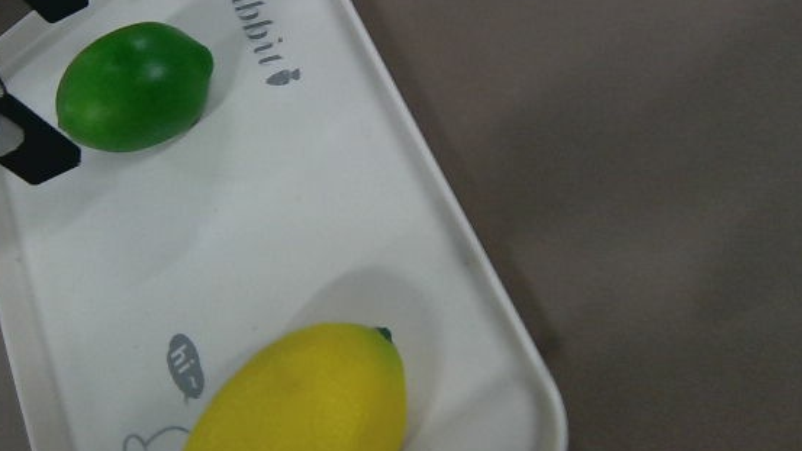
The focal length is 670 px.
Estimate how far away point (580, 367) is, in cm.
23.4
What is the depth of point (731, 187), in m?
0.228
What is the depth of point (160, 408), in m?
0.293
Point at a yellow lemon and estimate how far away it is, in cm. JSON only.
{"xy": [296, 412], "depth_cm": 21.6}
